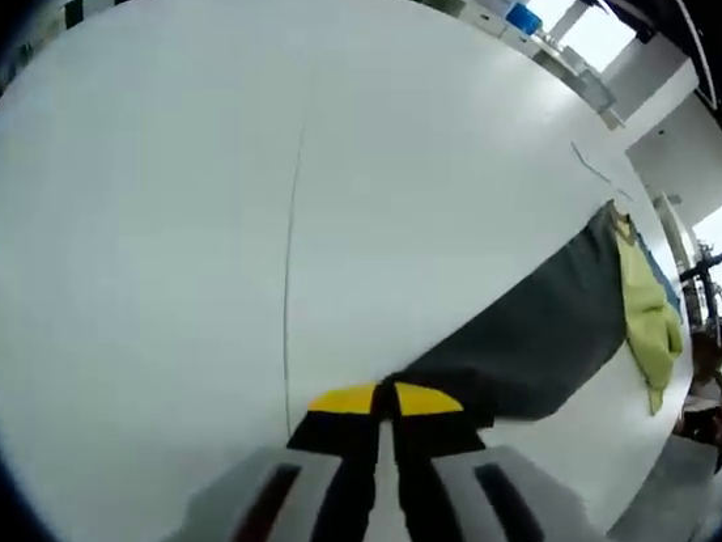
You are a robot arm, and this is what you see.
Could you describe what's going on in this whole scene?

A gripper with yellow and black fingertips is at the edge of a dark grey piece of fabric on a large white surface. Yellow-green and blue fabric lies at the far end of the grey piece. A room with bright windows is visible in the background.

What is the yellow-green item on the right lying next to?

A dark grey piece of fabric

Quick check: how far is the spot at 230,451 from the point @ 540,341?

Around 20.7cm, point to point.

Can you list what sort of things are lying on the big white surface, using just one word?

Fabrics

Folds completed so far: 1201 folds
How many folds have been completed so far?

1201 folds

